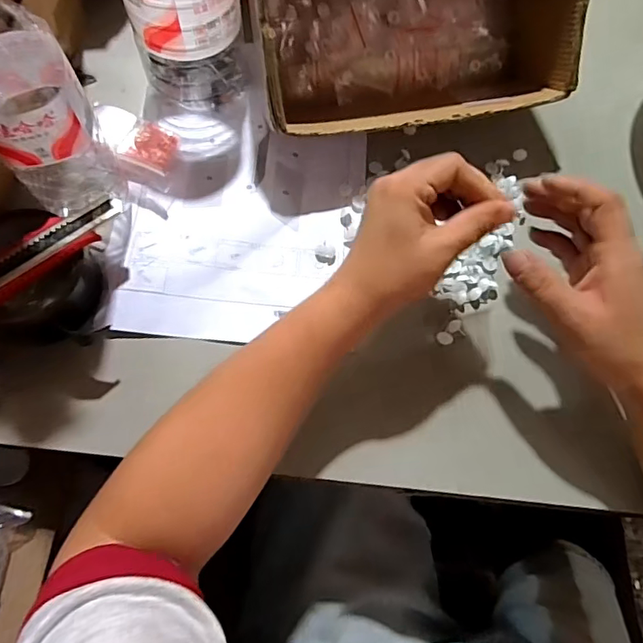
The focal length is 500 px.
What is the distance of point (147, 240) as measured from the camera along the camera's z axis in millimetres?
398

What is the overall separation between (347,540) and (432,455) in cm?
15.4

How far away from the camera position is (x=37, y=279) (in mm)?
333

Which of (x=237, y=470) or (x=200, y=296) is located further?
(x=200, y=296)

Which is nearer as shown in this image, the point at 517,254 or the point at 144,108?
the point at 517,254

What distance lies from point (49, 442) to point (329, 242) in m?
0.255

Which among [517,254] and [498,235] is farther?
[498,235]

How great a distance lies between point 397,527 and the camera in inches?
19.66

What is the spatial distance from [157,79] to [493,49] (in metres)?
0.307

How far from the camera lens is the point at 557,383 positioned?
399mm

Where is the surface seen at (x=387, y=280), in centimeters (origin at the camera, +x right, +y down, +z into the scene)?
(3.8, -2.6, 30.2)

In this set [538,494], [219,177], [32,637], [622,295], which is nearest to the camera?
[32,637]

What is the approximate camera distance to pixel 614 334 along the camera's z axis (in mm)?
313

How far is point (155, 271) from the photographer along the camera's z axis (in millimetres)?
388

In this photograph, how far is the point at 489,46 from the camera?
1.448ft

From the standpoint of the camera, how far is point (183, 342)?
38.2 centimetres

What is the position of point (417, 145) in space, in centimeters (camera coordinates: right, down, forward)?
(8.6, -16.2, 44.8)

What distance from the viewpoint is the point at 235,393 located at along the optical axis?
309mm

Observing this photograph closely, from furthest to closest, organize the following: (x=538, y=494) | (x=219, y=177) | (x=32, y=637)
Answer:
(x=219, y=177)
(x=538, y=494)
(x=32, y=637)

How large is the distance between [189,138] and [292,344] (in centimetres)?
23.3

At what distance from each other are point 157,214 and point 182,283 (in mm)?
67

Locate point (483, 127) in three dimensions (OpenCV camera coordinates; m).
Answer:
(0.150, -0.183, 0.461)

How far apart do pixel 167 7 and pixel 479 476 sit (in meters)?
0.396
